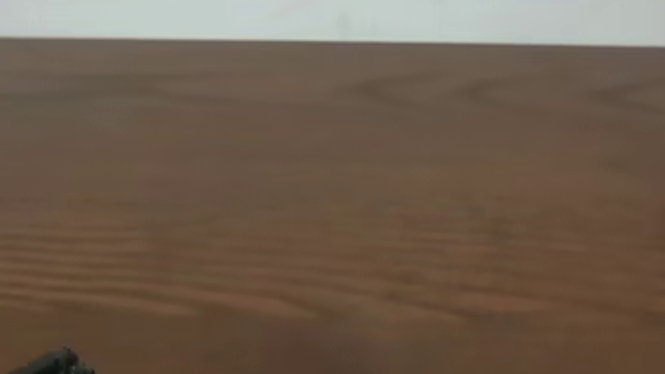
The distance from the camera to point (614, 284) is 328 millimetres.
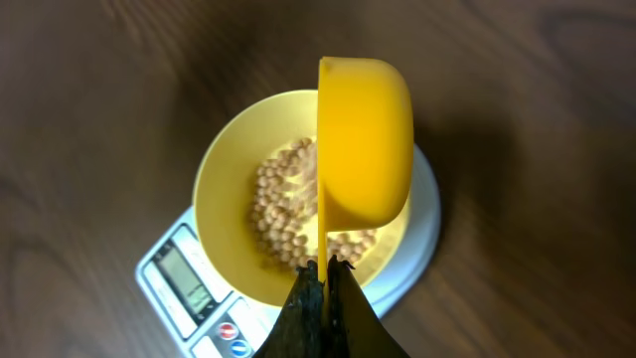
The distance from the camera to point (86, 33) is 369 millimetres.
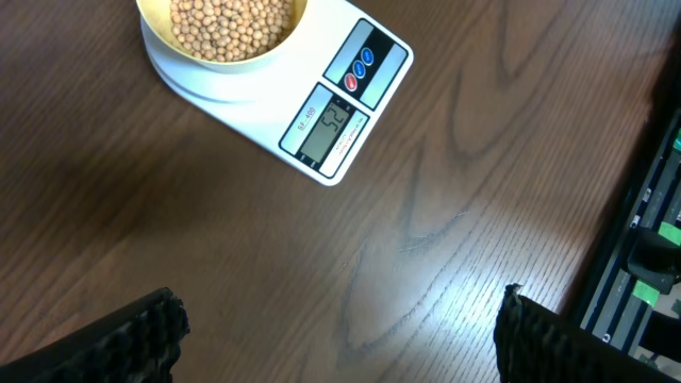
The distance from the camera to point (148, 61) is 310 millimetres.
